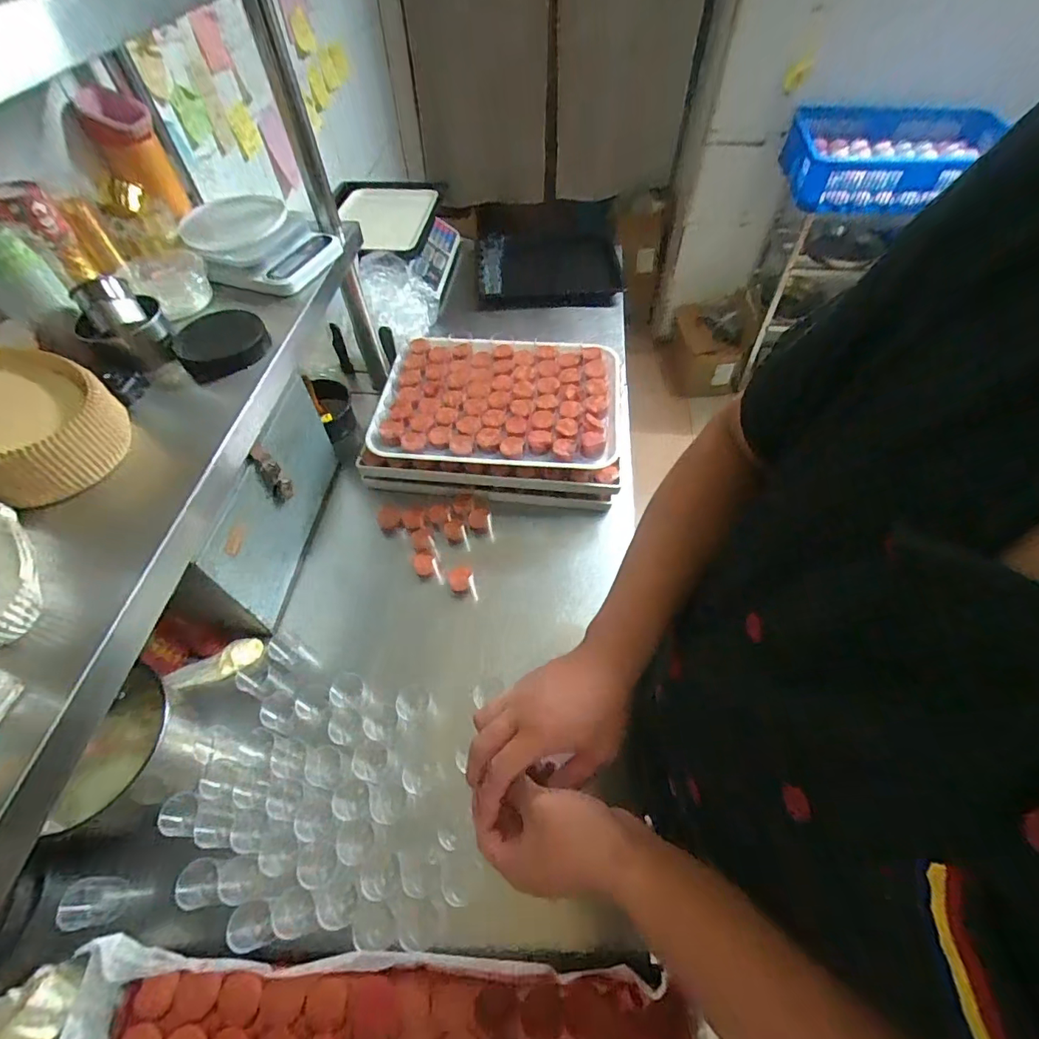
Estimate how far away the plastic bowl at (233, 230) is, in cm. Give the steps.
Edge pixels: (189, 248), (276, 198)
Real size ~ 15.2 cm
Size in pixels = sqrt((276 - 189)**2 + (248 - 198)**2) = 100 px
Focal length ~ 490 px
Distance from the camera = focal length * real size / size in pixels = 490 * 15.2 / 100 = 74.5 cm
